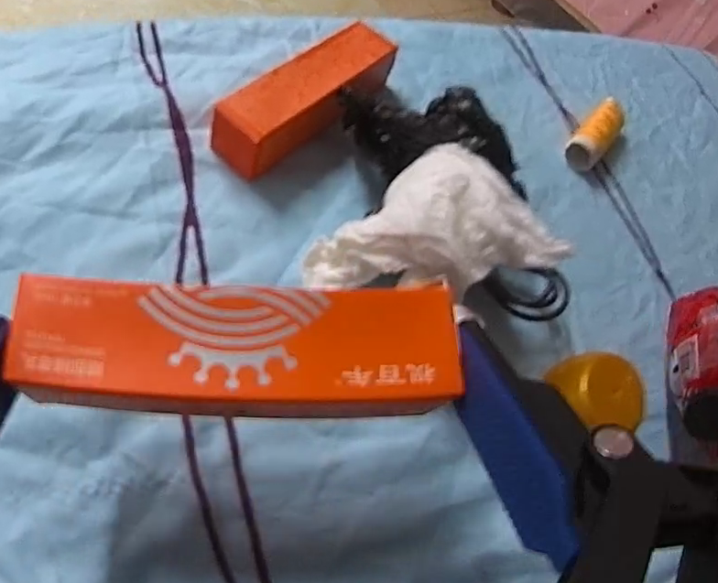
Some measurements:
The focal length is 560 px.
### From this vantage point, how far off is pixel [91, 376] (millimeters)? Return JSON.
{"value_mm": 94}

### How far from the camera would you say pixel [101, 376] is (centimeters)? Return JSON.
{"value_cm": 9.5}

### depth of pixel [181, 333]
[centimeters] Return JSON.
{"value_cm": 10.2}

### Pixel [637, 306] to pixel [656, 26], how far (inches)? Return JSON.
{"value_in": 55.5}

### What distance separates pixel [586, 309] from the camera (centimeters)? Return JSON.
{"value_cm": 21.9}

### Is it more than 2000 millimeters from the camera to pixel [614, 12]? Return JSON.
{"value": false}

